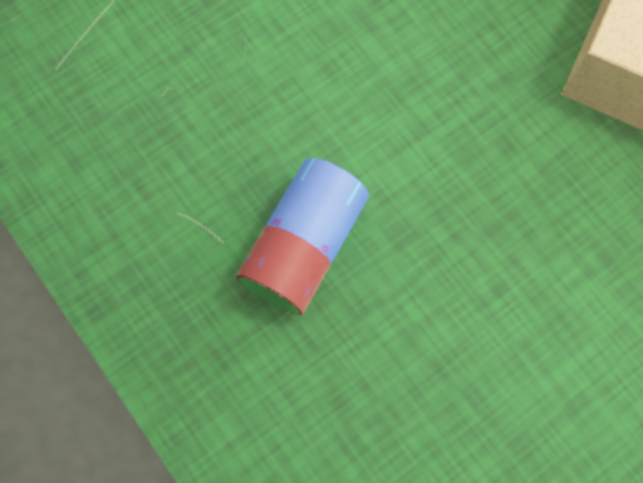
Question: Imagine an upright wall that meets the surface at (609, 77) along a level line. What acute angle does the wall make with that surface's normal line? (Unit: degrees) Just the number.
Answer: 90

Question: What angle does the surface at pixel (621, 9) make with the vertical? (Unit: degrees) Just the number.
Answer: 90

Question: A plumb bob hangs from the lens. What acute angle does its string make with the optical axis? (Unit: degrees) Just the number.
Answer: 16

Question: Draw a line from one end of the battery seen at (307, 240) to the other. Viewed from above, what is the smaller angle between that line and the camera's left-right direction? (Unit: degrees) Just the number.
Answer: 61

